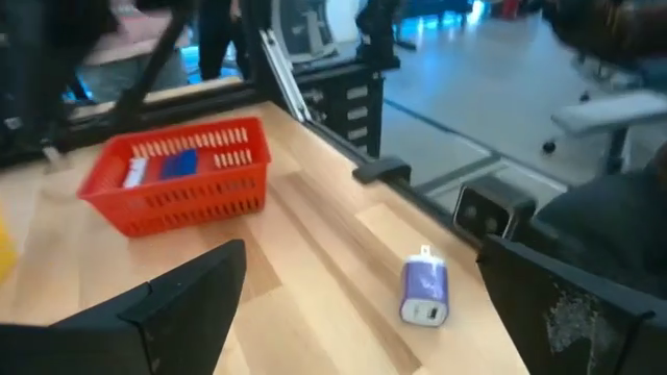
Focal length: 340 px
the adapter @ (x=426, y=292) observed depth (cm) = 20.4
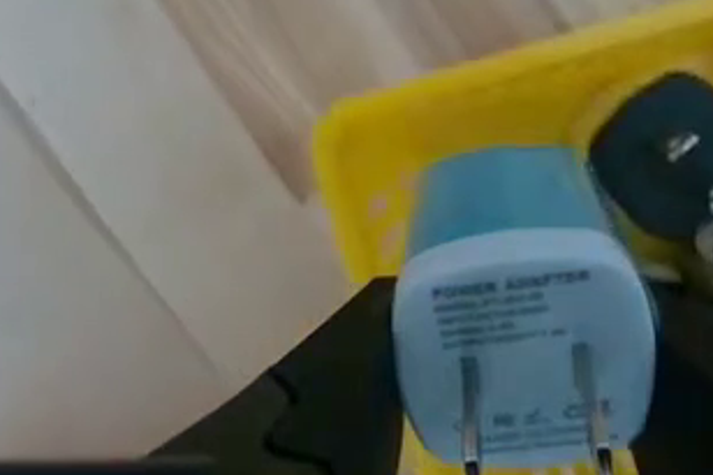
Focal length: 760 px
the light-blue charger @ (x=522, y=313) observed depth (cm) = 8.5
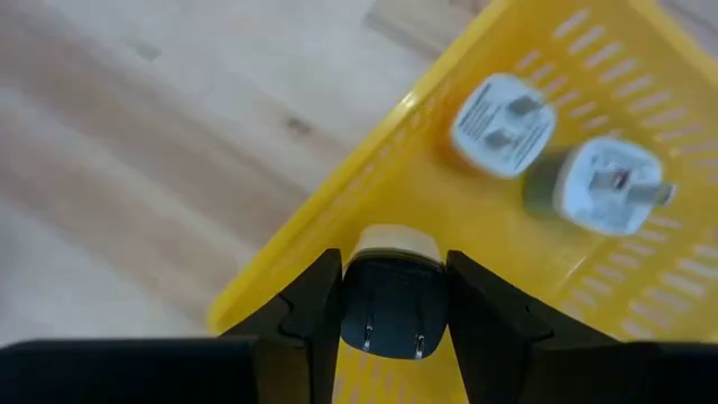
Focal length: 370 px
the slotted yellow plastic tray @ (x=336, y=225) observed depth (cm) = 16.0
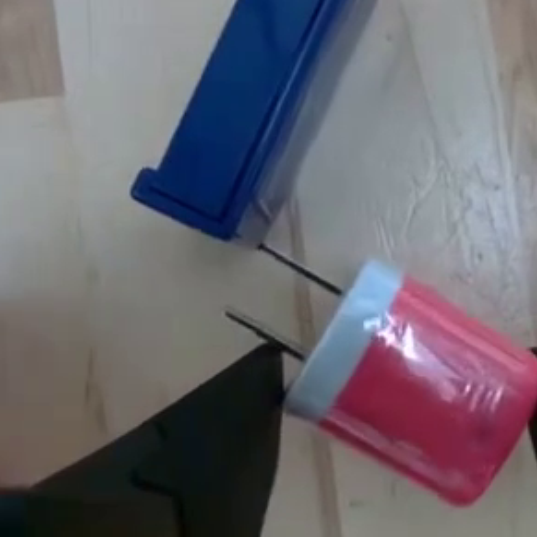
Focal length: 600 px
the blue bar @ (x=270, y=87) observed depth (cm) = 8.7
